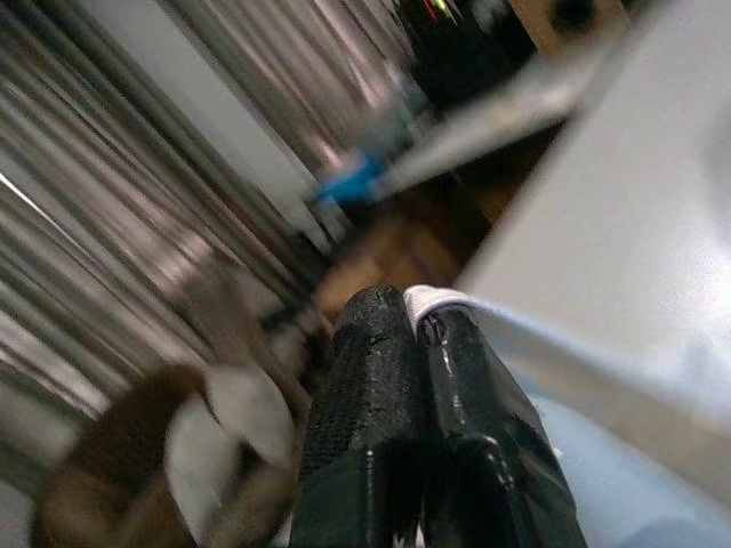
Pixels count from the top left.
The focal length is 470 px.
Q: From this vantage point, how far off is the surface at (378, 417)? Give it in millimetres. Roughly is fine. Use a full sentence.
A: The distance from the camera to the surface at (378, 417) is 61 millimetres.
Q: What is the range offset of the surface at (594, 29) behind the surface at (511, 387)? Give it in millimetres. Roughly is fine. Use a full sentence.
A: How much farther the surface at (594, 29) is than the surface at (511, 387) from the camera: 939 millimetres.
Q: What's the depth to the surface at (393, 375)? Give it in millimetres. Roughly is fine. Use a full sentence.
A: The distance between the camera and the surface at (393, 375) comes out to 67 millimetres.
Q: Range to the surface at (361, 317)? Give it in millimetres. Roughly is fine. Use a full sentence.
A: In this image, the depth of the surface at (361, 317) is roughly 80 millimetres.
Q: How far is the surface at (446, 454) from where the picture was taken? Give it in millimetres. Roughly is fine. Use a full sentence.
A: In camera coordinates, the surface at (446, 454) has a depth of 60 millimetres.
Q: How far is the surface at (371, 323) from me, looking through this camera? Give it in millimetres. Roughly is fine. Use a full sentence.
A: The z-distance from the camera to the surface at (371, 323) is 78 millimetres.
